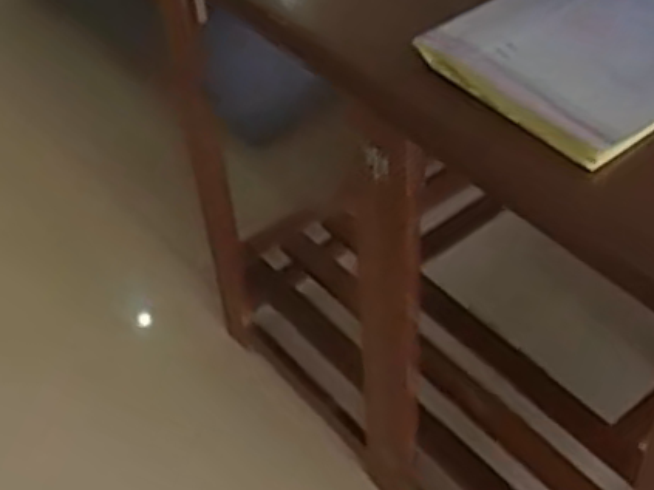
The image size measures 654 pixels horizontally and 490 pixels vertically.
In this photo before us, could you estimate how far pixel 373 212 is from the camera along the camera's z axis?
138.7 centimetres

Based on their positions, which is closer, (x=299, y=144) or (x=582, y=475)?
(x=582, y=475)

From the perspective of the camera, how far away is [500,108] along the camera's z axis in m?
0.708

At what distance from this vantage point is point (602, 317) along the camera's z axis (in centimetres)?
166.2

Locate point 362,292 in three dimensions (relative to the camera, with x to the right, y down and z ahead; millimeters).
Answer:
(49, 66, 1350)

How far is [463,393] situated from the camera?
1196mm

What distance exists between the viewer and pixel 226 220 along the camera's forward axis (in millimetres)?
1385

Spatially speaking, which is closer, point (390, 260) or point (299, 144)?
point (390, 260)

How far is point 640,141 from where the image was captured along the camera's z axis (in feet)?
2.212

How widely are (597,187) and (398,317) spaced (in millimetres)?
653

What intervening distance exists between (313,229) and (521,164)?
0.752 m

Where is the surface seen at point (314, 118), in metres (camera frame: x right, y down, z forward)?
(-0.019, -0.200, 1.540)

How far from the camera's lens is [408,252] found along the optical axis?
1.327 metres

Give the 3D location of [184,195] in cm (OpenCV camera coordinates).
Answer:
(-25.1, -8.7, 173.8)

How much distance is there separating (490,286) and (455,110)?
1.098 meters

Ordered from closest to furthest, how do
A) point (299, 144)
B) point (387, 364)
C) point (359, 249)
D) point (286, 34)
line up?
1. point (286, 34)
2. point (387, 364)
3. point (359, 249)
4. point (299, 144)

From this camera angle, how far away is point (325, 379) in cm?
128.2

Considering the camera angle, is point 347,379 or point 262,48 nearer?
point 347,379

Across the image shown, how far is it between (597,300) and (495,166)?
102.5cm

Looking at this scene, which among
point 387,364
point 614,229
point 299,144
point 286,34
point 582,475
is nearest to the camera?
point 614,229

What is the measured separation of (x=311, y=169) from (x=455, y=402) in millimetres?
578

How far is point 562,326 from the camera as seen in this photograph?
1.723 meters

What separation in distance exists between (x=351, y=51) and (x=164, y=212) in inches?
37.69
